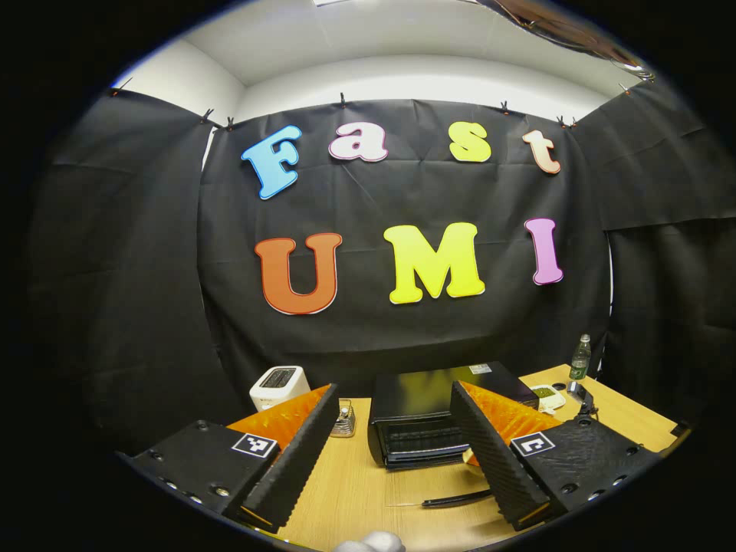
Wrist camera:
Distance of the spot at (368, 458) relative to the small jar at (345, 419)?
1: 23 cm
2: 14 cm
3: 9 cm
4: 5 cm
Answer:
2
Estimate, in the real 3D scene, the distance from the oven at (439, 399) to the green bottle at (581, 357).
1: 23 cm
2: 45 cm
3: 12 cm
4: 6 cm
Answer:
2
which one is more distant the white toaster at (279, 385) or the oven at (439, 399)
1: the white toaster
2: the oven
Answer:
1
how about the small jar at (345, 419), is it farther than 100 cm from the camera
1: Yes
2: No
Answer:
2
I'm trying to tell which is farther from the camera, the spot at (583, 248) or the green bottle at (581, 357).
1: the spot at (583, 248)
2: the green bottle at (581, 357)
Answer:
1
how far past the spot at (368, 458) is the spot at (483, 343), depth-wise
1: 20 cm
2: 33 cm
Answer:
2
